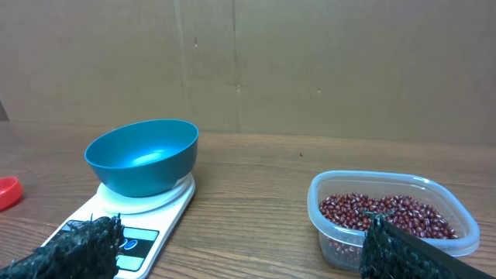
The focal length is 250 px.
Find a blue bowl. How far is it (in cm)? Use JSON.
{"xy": [140, 157], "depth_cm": 44.9}
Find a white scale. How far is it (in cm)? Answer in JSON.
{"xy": [150, 213], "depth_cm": 35.0}
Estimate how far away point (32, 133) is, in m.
0.727
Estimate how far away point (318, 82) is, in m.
0.563
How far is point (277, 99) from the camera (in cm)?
59.9
